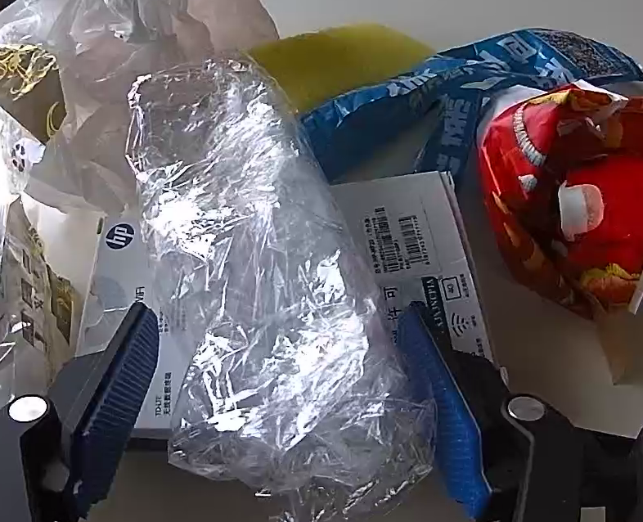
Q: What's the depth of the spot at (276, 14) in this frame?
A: Close to 303 mm.
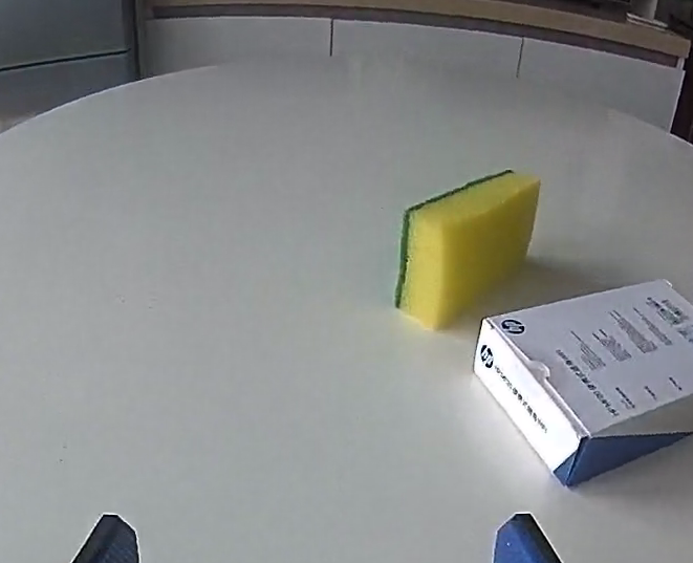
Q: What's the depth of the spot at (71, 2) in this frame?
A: Close to 1086 mm.
